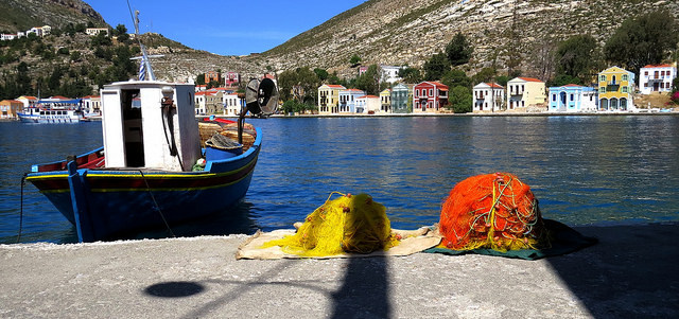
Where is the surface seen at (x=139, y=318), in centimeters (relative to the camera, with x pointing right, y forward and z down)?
(-164, 453, 131)

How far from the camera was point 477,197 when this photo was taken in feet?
22.1

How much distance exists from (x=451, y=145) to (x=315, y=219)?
30883 millimetres

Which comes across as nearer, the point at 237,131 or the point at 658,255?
the point at 658,255

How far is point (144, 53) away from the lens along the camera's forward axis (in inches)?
531

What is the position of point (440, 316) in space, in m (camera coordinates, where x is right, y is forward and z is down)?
(0.82, 4.48, 1.27)

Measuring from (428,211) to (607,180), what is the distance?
9086mm

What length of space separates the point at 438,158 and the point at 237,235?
2231 cm

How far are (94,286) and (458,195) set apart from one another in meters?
4.29

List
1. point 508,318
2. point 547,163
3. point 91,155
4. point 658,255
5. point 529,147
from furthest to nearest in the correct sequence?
1. point 529,147
2. point 547,163
3. point 91,155
4. point 658,255
5. point 508,318

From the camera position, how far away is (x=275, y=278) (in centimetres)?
555

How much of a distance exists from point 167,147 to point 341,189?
9.05 m

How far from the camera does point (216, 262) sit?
6164mm

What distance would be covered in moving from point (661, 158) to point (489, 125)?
36.3 meters

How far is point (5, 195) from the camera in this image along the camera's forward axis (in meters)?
18.9

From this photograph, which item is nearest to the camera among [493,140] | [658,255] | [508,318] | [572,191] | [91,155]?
[508,318]

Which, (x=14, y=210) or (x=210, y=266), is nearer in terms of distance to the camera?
(x=210, y=266)

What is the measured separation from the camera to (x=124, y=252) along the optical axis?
260 inches

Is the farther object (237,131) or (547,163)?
(547,163)

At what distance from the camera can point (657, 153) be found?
29.5 metres

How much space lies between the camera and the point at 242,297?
196 inches

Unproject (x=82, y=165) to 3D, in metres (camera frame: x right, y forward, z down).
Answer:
(-6.05, 12.98, 0.15)

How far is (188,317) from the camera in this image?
4.52 meters
